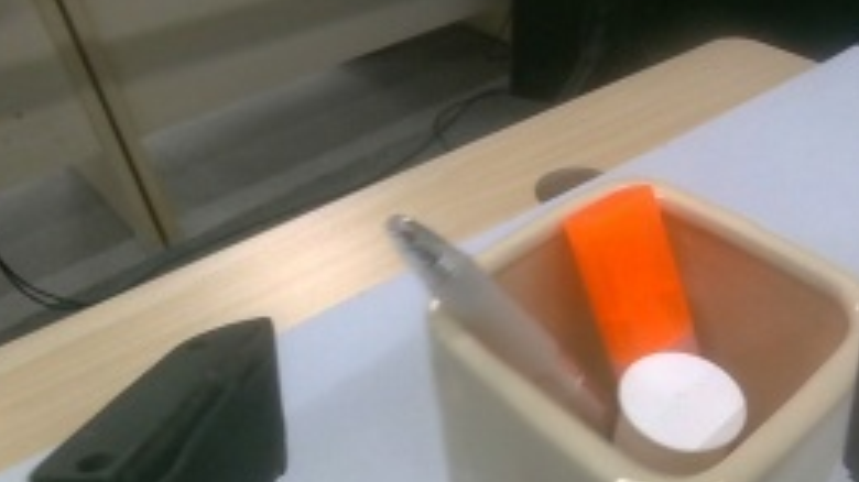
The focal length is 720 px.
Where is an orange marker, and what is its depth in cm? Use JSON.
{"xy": [616, 229], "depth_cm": 17.8}
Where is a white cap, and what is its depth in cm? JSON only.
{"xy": [682, 417], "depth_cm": 14.9}
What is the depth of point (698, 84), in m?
0.51
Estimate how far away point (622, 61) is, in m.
1.43
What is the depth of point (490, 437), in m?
0.15
